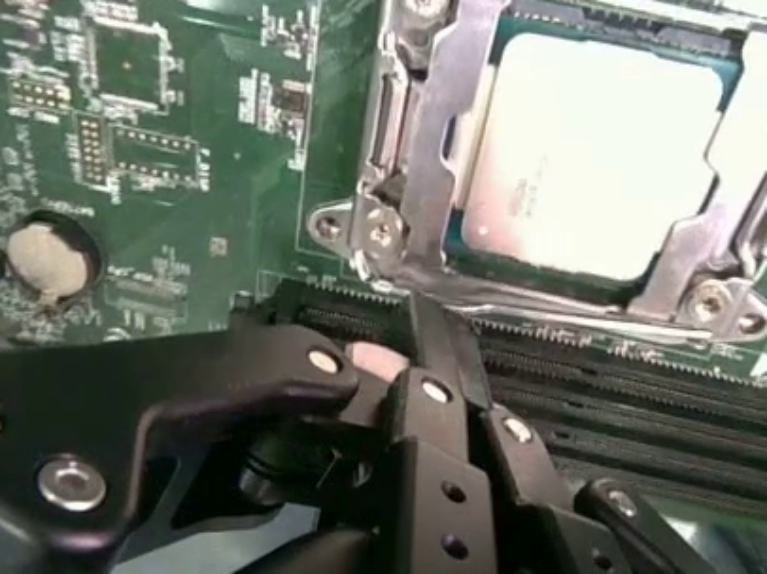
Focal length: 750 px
Query: After rotating this photo by 360 degrees, is the cpu to the left or right of the motherboard socket?
Result: right
Query: If this image were shown on a transparent display and viewed from its back, is the motherboard socket to the right or left of the coin battery at (53, 261)?
Result: left
Query: Would a robot be mistaken if it reported that the coin battery at (53, 261) appears right of the cpu in the camera image?
Result: yes
Query: Rotating the picture 90 degrees counterclockwise, which would sit farther right, the cpu or the coin battery at (53, 261)?
Result: the coin battery
